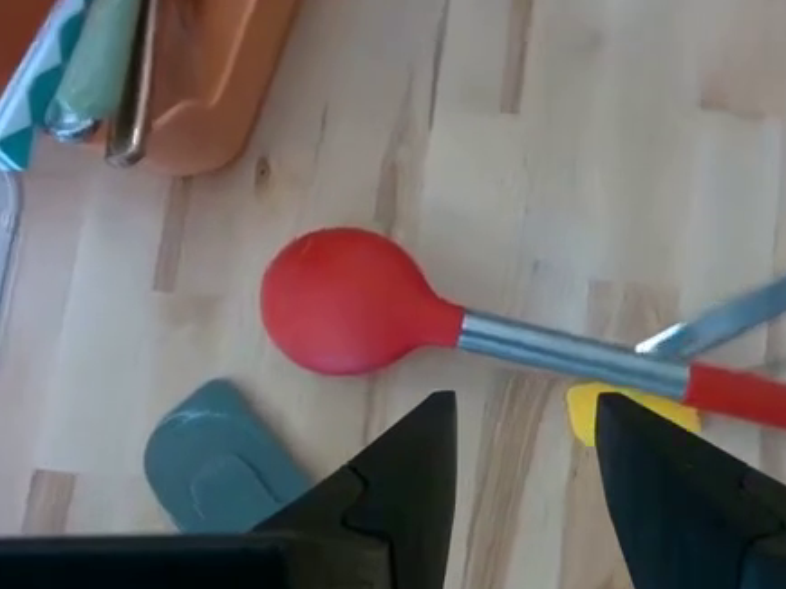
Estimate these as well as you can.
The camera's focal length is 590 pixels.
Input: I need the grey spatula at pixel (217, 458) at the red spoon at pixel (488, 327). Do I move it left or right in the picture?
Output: Right
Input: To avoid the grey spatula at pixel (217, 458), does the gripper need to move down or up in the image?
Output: Up
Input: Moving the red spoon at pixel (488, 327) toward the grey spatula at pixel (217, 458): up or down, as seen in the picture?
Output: Down
